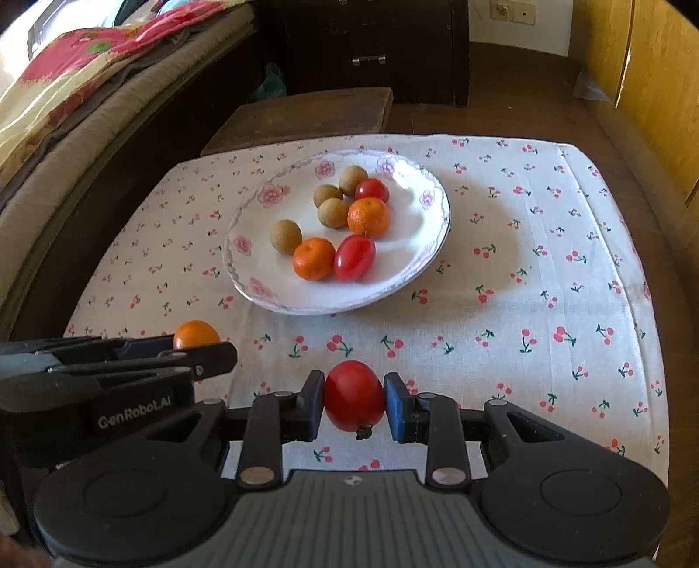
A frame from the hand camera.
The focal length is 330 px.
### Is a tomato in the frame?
yes

